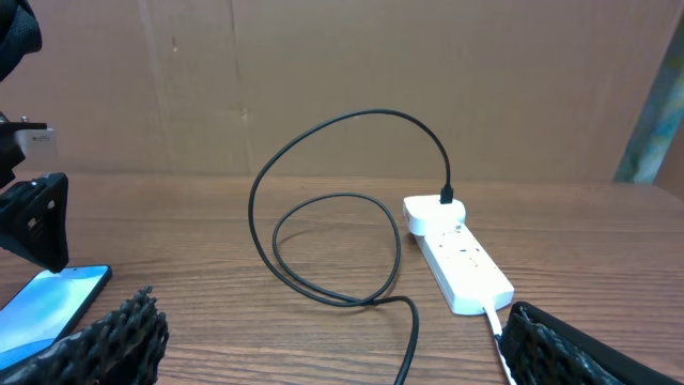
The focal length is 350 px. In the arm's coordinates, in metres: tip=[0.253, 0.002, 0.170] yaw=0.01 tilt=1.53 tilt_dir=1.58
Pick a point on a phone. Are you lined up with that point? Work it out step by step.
Phone: pixel (41, 314)
Spot straight below the gripper: below the picture
Gap right in the picture ≈ -0.278 m
Gap up in the picture ≈ 0.165 m
Picture right, in the arm's axes = (cos(yaw), sin(yaw)) = (cos(0.01), sin(0.01)) = (1.000, 0.010)
Picture up, in the arm's axes = (-sin(yaw), cos(yaw)) = (-0.010, 1.000)
Move = gap right × picture right + gap up × picture up = -0.278 × (1.000, 0.010) + 0.165 × (-0.010, 1.000) = (-0.280, 0.162) m
Target = tip + move = (0.253, 0.002) + (-0.280, 0.162) = (-0.027, 0.164) m
Length of the move = √((-0.280)² + 0.162²) = 0.323 m
Lined up (within 0.02 m)? 0.323 ≥ 0.02, so no
